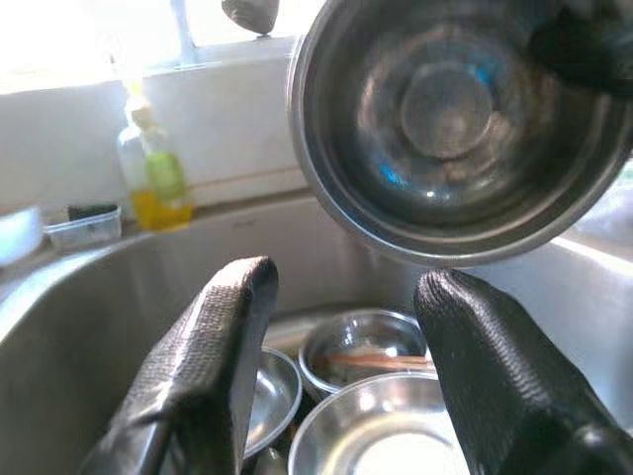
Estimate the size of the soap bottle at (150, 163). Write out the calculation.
True span ~ 18.2 cm
Opposite edges: (127, 83), (170, 229)
Span in the image = sqrt((170 - 127)**2 + (229 - 83)**2) = 152 px
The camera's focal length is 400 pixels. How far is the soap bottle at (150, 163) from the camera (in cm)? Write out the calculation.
Distance from the camera = focal length * true span / span in the image = 400 * 18.2 / 152 = 47.9 cm
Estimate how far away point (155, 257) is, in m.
0.512
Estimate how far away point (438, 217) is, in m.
0.185
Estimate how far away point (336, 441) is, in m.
0.357
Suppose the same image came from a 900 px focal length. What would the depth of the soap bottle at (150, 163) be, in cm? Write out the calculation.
Distance from the camera = focal length * true span / span in the image = 900 * 18.2 / 152 = 107.8 cm
